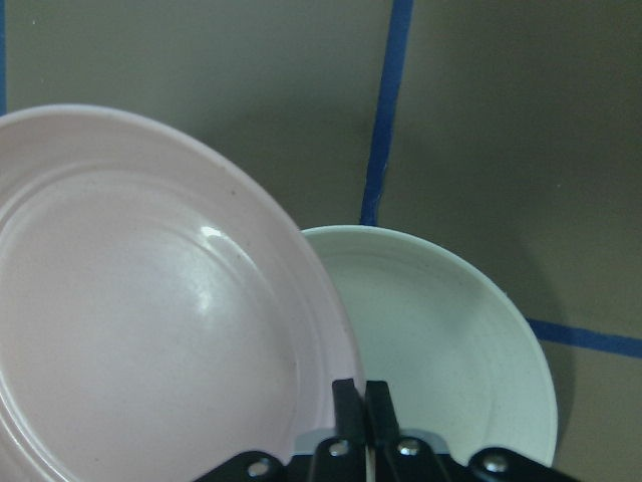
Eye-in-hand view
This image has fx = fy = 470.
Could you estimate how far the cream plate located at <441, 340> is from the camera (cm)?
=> ~24.3 cm
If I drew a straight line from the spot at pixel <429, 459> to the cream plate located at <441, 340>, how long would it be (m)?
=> ~0.139 m
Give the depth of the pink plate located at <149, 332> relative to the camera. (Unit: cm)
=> ~17.1 cm
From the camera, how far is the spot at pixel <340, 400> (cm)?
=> ~14.3 cm
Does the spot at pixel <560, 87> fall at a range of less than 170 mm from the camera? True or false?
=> false
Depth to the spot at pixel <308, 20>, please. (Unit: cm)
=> ~24.1 cm
